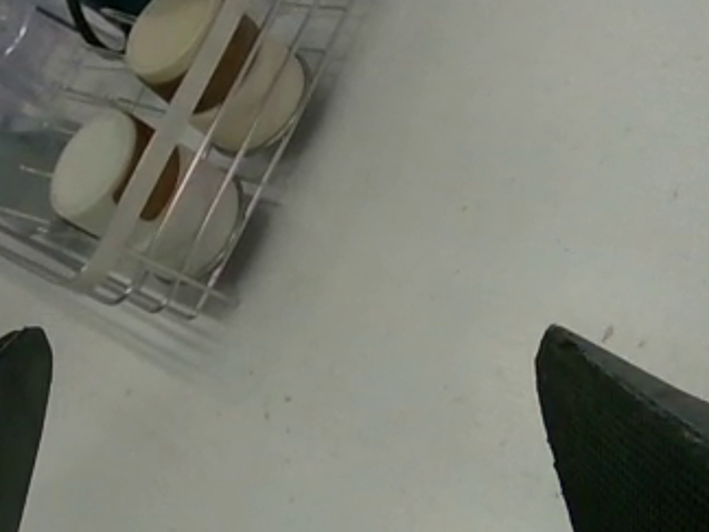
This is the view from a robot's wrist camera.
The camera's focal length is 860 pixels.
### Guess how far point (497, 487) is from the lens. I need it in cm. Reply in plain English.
From the lens, point (497, 487) is about 36.0 centimetres away.

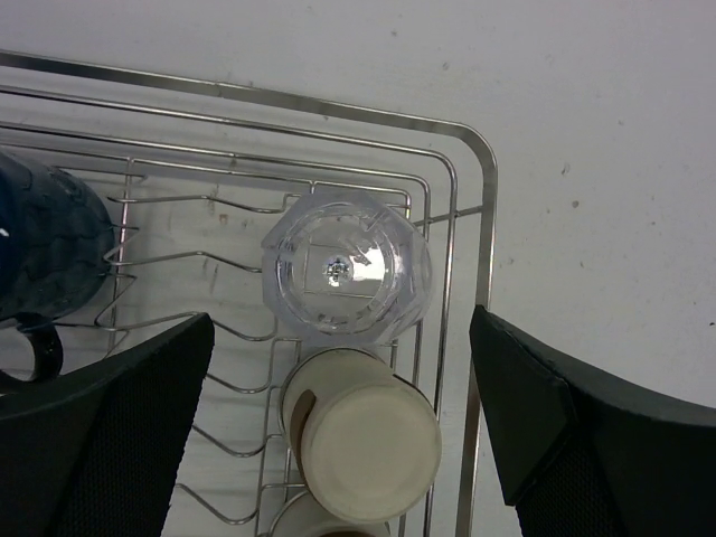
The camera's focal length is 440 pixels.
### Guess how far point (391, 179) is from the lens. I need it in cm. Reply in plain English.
From the lens, point (391, 179) is about 31.1 centimetres away.

